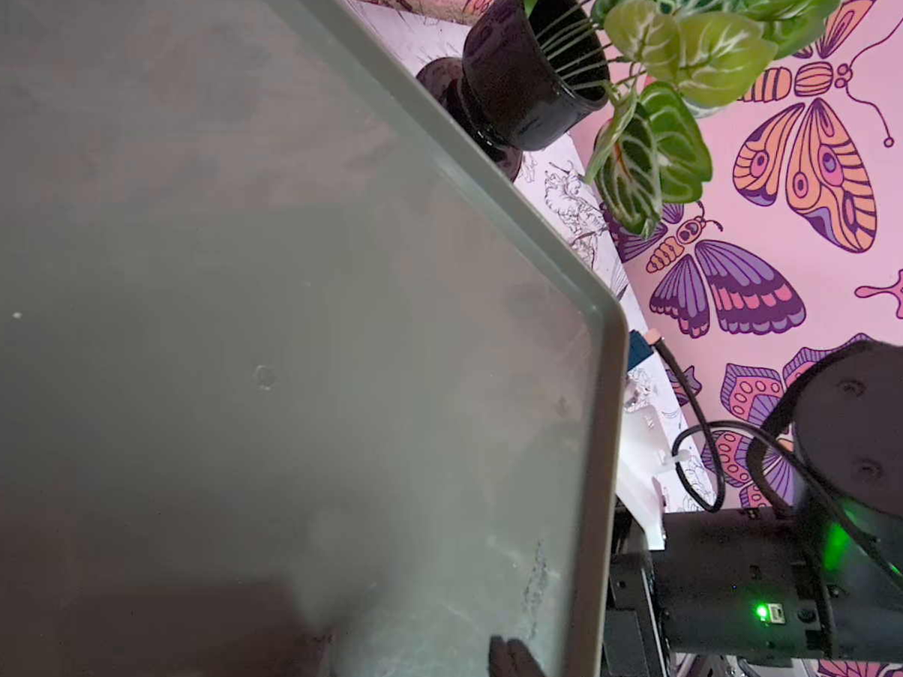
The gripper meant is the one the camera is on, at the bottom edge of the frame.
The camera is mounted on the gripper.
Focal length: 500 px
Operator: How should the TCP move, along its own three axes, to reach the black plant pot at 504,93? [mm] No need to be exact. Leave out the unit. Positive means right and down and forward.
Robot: [57, -96, 301]
